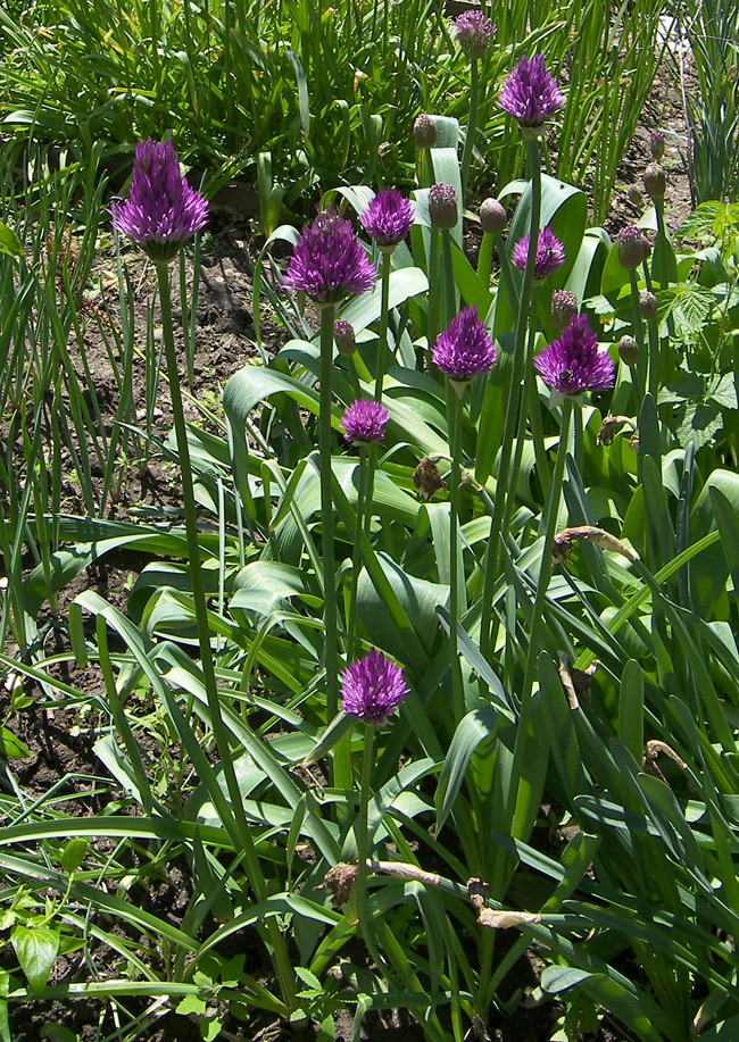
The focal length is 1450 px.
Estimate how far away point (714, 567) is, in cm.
111.1
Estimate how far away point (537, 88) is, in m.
0.828
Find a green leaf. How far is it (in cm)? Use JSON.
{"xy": [35, 952], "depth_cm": 91.2}
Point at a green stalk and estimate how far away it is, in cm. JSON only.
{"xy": [207, 661], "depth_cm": 83.3}
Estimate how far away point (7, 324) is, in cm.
114.4
